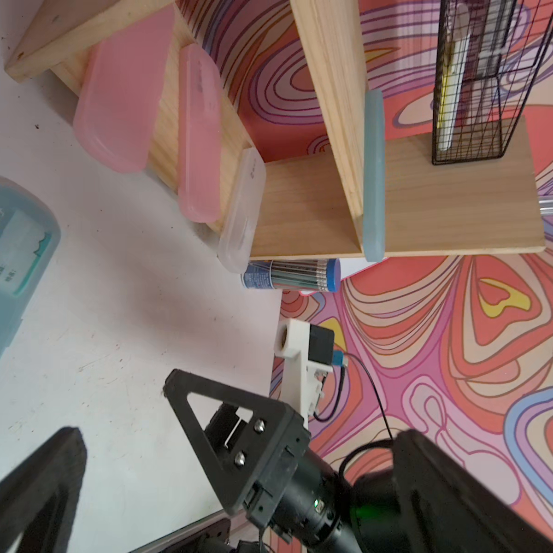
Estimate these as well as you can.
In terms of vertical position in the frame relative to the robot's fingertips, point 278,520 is further down.
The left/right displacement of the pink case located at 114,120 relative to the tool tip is 126 millimetres to the left.
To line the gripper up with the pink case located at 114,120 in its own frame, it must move 76 millimetres up.
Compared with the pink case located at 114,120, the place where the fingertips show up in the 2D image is lower.
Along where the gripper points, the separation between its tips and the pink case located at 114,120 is 262 millimetres.
